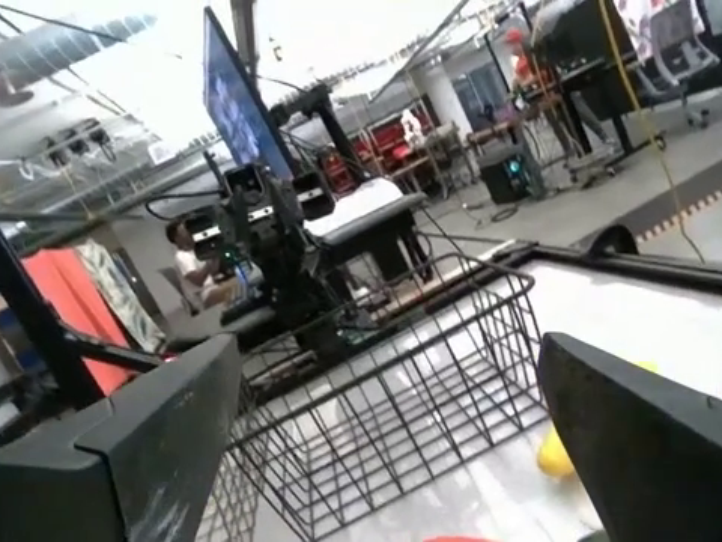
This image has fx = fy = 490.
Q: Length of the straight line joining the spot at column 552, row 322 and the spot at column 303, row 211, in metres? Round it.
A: 0.34 m
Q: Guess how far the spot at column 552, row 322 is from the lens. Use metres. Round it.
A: 0.60 m
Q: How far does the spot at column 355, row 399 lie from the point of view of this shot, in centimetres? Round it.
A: 66 cm
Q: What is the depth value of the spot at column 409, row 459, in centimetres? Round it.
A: 48 cm
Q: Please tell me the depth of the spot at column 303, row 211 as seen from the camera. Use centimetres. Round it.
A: 64 cm
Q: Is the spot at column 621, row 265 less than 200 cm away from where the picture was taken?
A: yes
